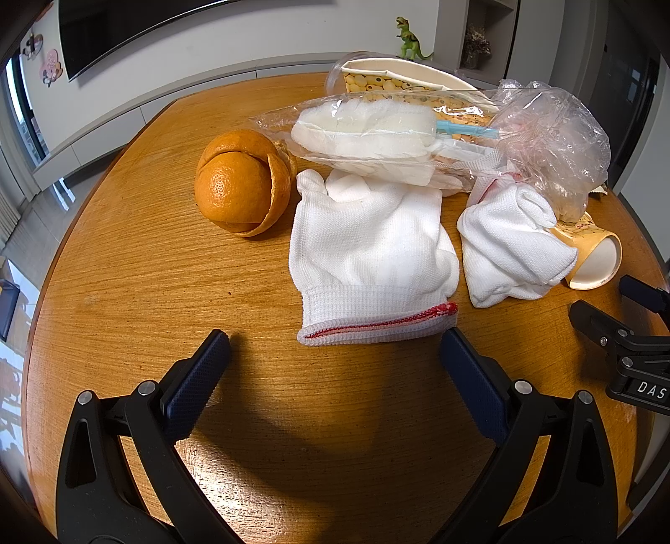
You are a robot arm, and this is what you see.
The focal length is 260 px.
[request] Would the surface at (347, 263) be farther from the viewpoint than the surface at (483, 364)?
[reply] yes
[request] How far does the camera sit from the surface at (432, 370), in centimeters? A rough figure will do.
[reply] 11 centimetres
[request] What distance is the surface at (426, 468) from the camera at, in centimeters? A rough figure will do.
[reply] 8 centimetres
